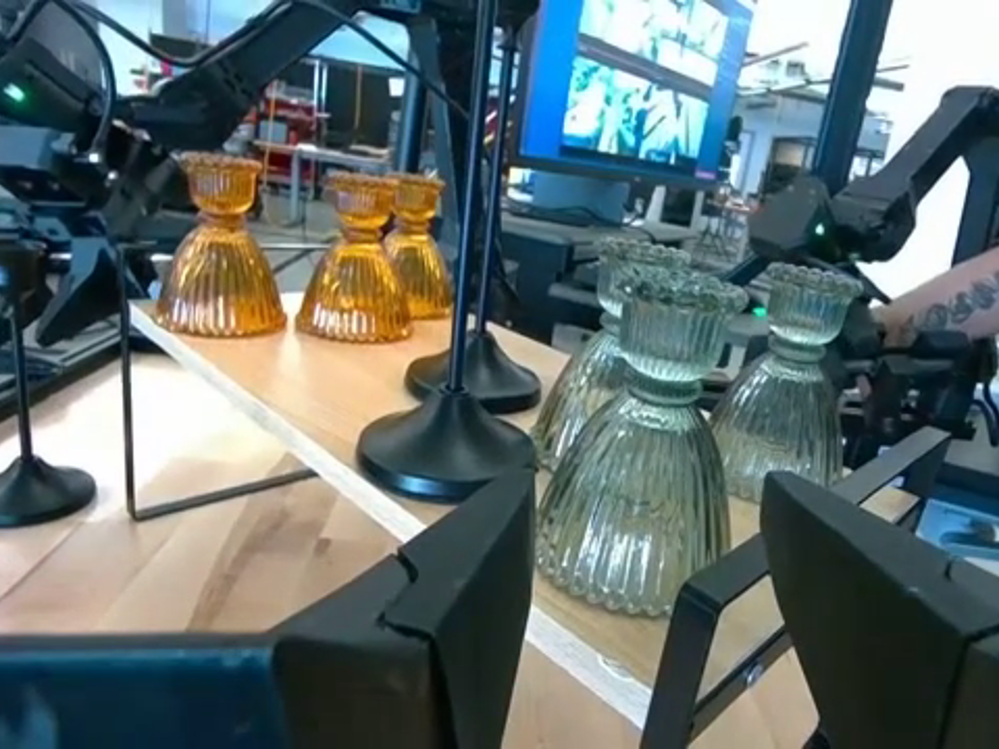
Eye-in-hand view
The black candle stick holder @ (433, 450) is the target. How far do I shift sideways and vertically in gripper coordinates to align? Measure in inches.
Left: 3.0 in, then down: 2.7 in.

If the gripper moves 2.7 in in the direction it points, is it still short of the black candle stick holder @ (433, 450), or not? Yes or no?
Yes.

